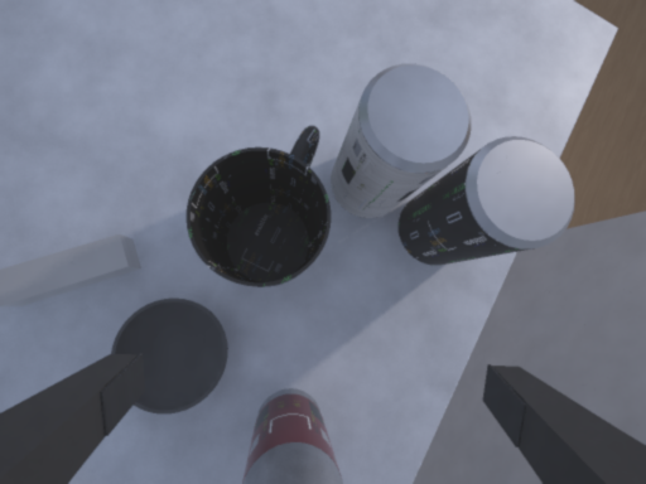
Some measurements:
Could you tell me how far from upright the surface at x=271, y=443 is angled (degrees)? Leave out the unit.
0
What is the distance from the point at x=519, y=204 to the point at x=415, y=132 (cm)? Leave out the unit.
6.9
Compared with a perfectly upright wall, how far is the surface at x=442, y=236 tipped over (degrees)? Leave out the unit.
0
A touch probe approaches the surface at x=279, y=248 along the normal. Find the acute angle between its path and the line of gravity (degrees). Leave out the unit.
0
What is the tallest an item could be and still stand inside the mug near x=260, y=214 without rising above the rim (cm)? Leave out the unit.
10.1
